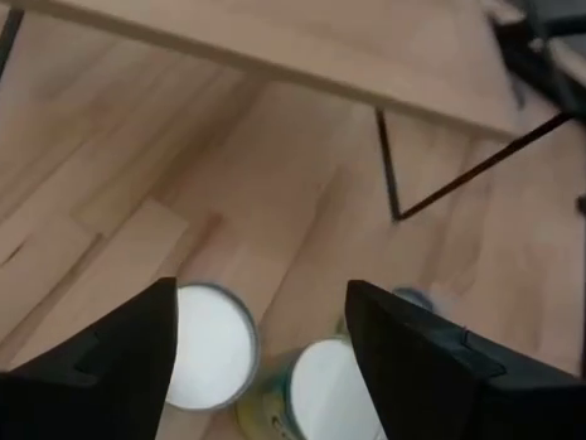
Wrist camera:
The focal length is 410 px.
Should the TCP slide left or right to align with the can near x=304, y=409?
[a] left
[b] right
Answer: [b]
What is the distance between the camera and the can near x=304, y=409?
[a] 216 mm
[b] 129 mm
Answer: [a]
